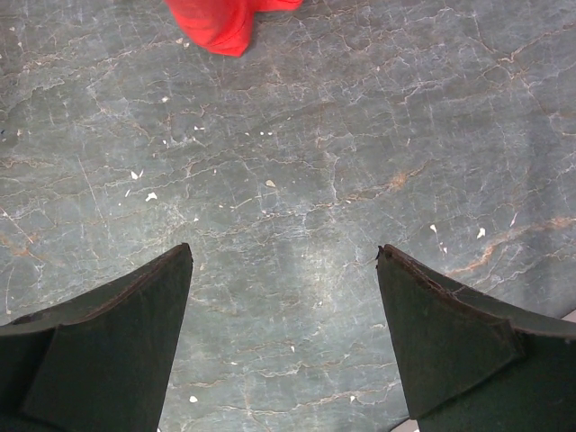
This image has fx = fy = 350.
I'm wondering how far pixel <344, 242> is from pixel <403, 20>.
(A) 0.21 m
(B) 0.38 m
Answer: A
which one closer to camera, pixel <24, 354> or pixel <344, 242>?
(A) pixel <344, 242>
(B) pixel <24, 354>
Answer: B
What distance is pixel <139, 293> from the camera at?
(A) 0.20 m
(B) 0.10 m
Answer: B
From where this photo was taken, how far away is pixel <403, 20>?
(A) 0.16 m
(B) 0.32 m
(C) 0.04 m
(D) 0.08 m
Answer: B
Give me the range from the camera to pixel <126, 113>.
(A) 0.32 m
(B) 0.21 m
Answer: A
Next, the distance between pixel <24, 354> and pixel <230, 271>.
(A) 0.28 m
(B) 0.62 m
Answer: A
